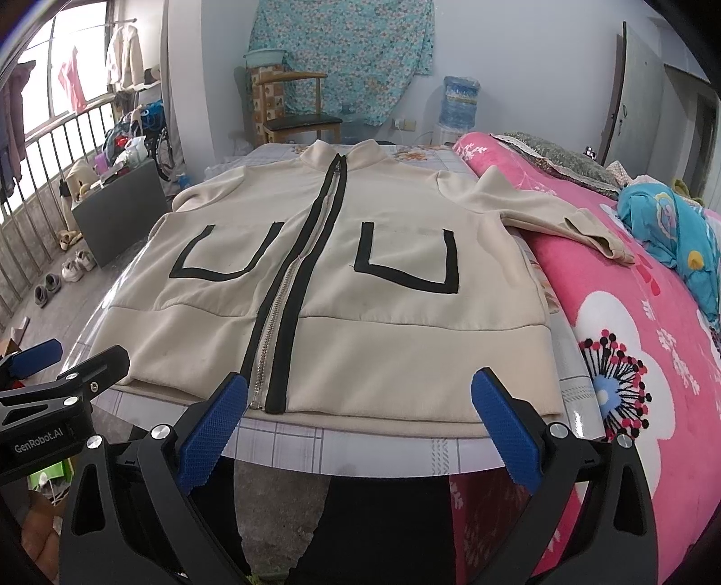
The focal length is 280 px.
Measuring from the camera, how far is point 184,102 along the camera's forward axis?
1.152m

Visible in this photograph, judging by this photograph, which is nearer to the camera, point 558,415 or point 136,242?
point 558,415

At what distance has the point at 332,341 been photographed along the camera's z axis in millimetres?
224

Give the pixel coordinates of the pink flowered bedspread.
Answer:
[631,338]

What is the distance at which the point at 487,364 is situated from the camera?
0.210 metres

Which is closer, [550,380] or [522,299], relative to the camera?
[550,380]

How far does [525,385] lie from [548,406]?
0.093 feet

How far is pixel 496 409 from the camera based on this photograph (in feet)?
0.280

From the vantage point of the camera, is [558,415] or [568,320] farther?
[568,320]

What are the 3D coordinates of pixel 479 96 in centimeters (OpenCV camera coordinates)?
(87.8, -145.4, 145.8)

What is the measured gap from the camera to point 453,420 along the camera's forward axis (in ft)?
0.605

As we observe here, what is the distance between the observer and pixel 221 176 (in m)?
0.477

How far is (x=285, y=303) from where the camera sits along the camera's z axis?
0.799ft

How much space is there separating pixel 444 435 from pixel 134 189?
5.345 ft

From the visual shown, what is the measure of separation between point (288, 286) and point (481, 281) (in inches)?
8.00

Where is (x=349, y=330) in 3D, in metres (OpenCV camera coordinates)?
(-0.006, 0.028, 0.233)

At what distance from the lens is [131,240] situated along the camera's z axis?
1.139 meters

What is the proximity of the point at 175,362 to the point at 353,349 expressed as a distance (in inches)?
6.07
